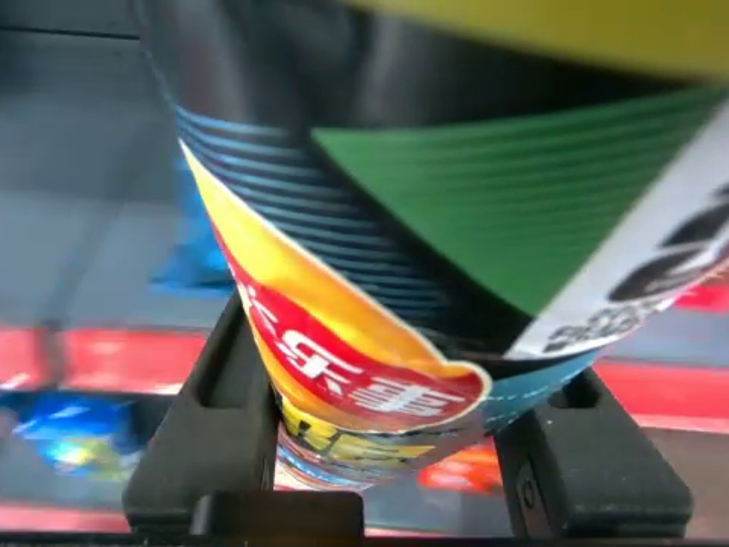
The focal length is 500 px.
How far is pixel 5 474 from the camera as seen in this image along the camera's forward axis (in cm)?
67.0

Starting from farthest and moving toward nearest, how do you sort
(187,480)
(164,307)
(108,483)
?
1. (108,483)
2. (164,307)
3. (187,480)

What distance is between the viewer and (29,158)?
423 millimetres

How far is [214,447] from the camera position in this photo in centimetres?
7.7

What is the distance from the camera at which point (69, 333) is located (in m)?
0.32

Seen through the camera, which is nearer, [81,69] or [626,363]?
[626,363]

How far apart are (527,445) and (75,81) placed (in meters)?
0.56

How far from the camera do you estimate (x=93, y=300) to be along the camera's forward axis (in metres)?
0.34

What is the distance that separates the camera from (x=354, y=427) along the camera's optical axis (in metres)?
0.08

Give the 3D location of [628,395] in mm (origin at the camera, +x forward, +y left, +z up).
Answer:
(344, -179, -83)

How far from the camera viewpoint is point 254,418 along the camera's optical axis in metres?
0.08

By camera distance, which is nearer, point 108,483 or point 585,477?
point 585,477

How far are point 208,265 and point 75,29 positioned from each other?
11.78 inches

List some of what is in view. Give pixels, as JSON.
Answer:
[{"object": "chip can", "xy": [362, 260]}]

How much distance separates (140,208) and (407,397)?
384 millimetres

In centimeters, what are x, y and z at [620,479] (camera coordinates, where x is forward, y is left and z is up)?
(7.4, -3.8, -3.0)

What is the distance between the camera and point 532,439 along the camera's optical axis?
8.3 cm
